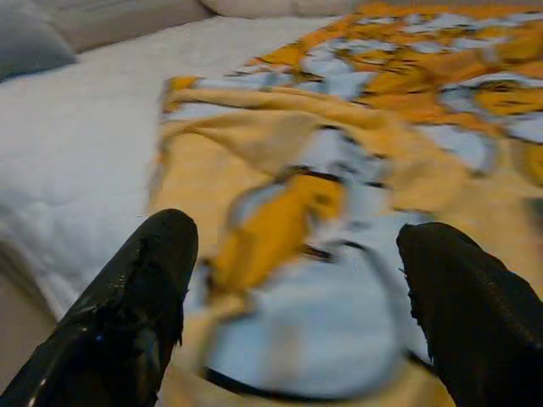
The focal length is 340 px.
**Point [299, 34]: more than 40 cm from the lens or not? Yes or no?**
yes

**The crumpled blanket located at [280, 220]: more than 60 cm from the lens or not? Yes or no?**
no

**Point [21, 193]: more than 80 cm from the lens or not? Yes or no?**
no

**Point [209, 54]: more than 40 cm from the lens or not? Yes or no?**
yes

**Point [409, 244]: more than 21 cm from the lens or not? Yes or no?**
no

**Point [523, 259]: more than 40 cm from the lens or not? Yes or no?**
no

